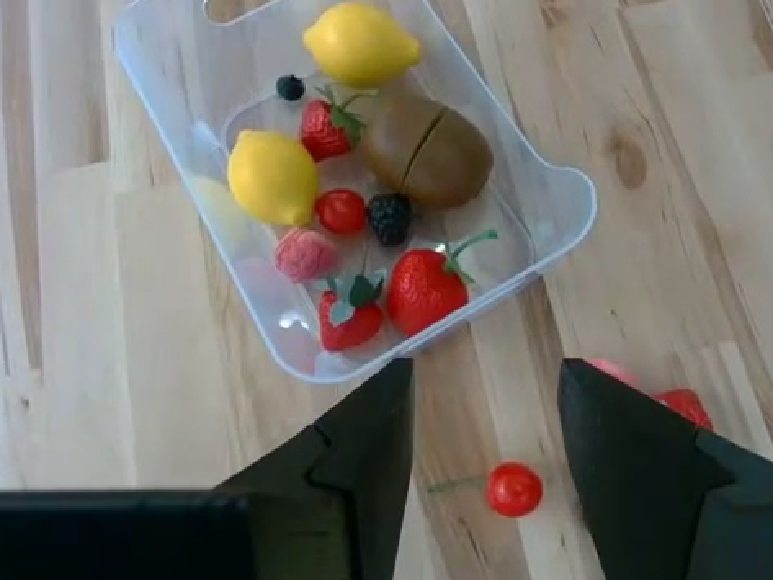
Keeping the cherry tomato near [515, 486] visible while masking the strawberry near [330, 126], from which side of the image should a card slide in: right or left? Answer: left
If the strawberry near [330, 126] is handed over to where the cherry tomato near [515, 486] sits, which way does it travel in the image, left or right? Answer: right
